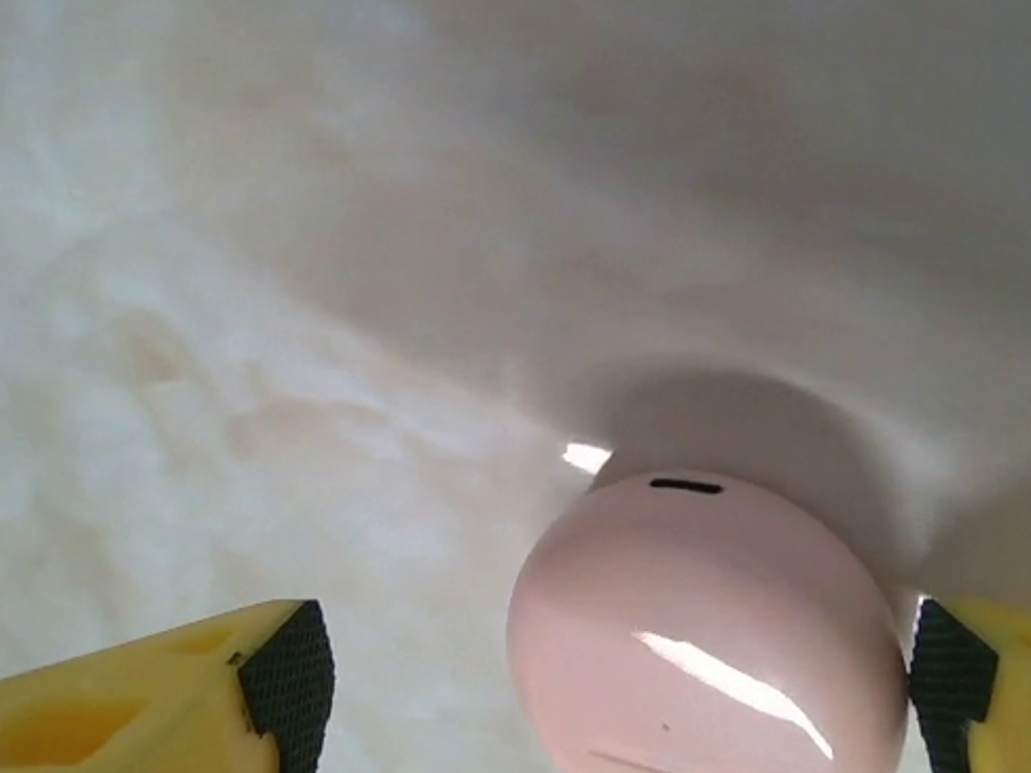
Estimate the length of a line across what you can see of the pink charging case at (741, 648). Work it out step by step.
Actual size ~ 4.6 cm
Endpoints: (511, 648), (898, 648)
Apparent size = 898 - 511 = 387 px
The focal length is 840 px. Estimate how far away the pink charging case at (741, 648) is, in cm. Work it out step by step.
Depth = focal length * actual size / apparent size = 840 * 4.6 / 387 = 10.0 cm
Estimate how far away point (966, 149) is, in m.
0.08
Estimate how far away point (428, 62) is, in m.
0.10
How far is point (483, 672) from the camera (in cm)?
13.2
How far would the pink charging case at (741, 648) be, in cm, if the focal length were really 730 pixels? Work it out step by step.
Depth = focal length * actual size / apparent size = 730 * 4.6 / 387 = 8.7 cm
